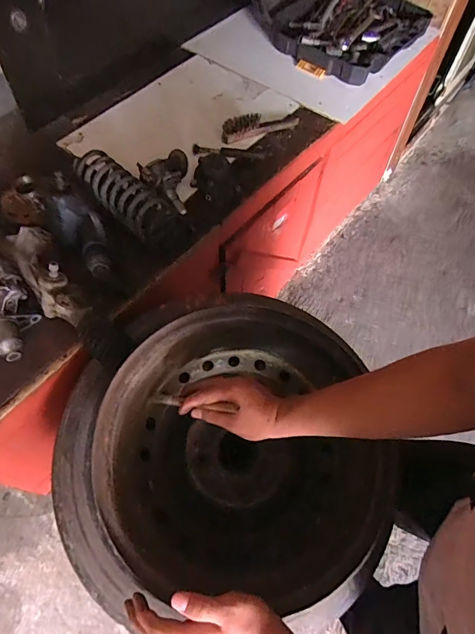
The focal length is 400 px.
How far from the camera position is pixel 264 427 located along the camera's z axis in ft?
1.69

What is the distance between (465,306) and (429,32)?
944 millimetres

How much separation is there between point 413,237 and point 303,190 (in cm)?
73.9

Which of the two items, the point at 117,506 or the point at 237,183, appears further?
the point at 237,183

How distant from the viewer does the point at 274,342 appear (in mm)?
621

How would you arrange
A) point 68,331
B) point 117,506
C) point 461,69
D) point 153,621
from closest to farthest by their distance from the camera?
point 153,621
point 117,506
point 68,331
point 461,69

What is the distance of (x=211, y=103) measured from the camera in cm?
106.2

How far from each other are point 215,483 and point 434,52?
59.23 inches

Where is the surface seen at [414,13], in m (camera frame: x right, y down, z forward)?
(0.530, -0.908, 1.195)

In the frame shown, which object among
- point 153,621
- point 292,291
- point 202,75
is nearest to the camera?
point 153,621

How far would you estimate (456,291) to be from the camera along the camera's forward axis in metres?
1.60

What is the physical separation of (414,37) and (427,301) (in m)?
0.89

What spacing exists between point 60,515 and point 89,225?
1.590 ft

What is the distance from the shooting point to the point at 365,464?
2.059 ft

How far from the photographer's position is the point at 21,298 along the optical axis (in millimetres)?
699

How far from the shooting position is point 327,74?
3.622 feet

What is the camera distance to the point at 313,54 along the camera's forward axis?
1094 millimetres

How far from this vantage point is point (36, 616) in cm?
112.8

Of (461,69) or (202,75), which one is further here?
(461,69)

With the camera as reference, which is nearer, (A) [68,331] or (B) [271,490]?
(B) [271,490]

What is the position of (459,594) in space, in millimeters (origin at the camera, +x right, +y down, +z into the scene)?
(200, 249, 359)

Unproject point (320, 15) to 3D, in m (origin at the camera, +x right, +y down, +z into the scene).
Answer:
(0.242, -0.874, 1.160)

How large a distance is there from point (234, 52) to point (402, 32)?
47.4cm
